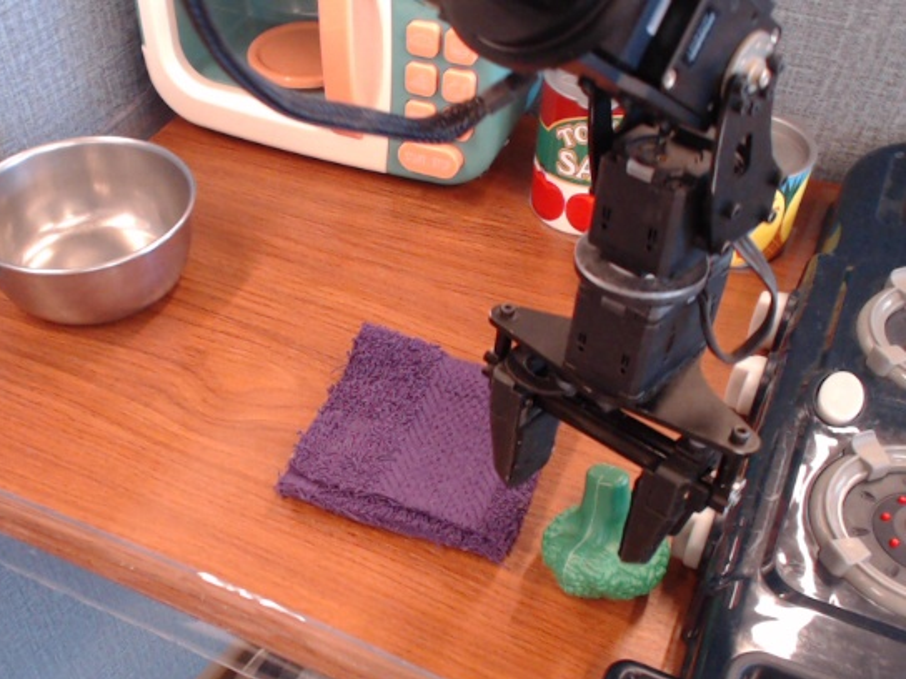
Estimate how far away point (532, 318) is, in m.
0.360
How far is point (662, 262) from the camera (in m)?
0.290
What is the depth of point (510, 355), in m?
0.363
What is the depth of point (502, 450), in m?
0.378
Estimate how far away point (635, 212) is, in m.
0.289
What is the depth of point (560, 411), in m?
0.358
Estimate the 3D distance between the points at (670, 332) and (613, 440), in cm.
4.8
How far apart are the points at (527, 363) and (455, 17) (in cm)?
16.2
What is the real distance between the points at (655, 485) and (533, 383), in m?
0.058
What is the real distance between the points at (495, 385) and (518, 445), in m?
0.026
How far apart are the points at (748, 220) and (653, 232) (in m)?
0.031
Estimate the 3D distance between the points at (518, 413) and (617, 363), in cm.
5.0
